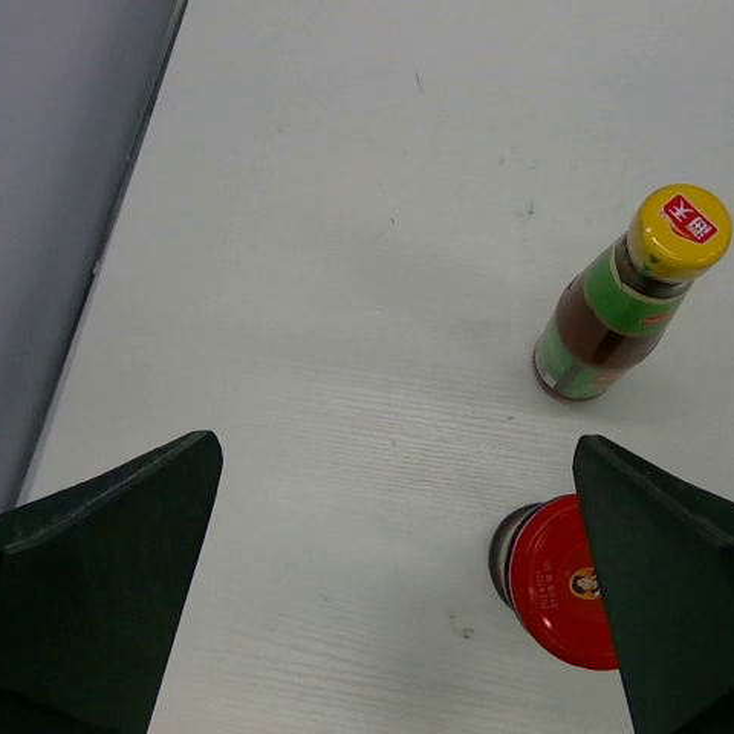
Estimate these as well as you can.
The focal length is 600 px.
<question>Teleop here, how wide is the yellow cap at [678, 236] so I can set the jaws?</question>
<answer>3.3 centimetres</answer>
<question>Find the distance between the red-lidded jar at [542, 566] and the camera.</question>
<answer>22.6 centimetres</answer>
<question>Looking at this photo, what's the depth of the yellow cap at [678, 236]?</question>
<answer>19.7 centimetres</answer>
